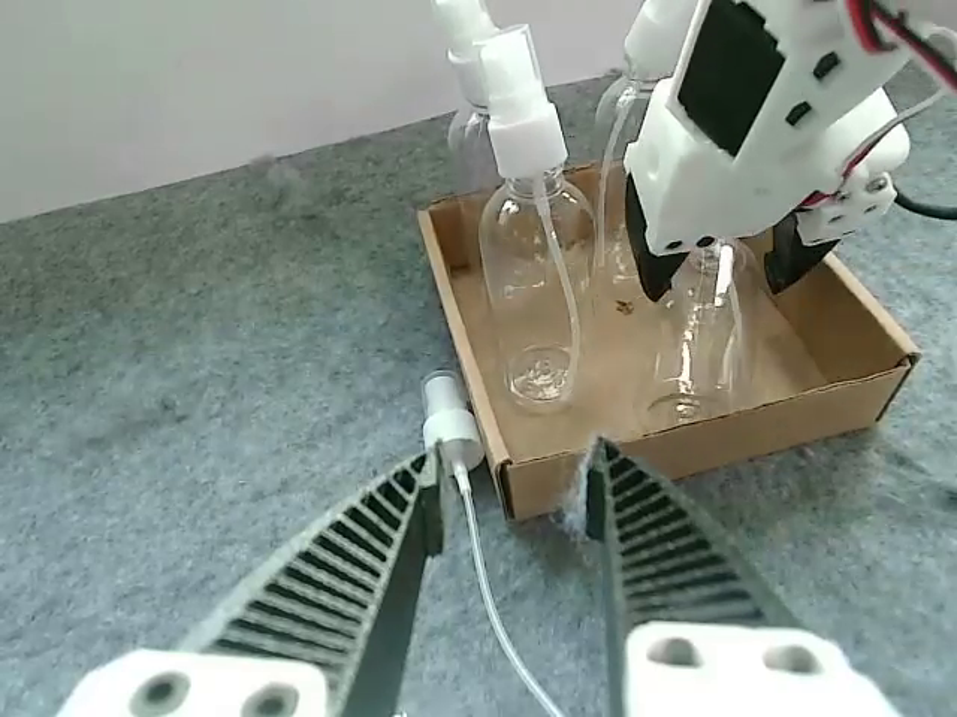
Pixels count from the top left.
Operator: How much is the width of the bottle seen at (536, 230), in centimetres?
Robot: around 3.8 cm
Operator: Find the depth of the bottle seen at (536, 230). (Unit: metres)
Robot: around 0.224 m
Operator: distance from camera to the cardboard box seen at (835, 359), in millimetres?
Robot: around 267 mm
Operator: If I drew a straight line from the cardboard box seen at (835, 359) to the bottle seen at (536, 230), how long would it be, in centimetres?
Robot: around 13.5 cm
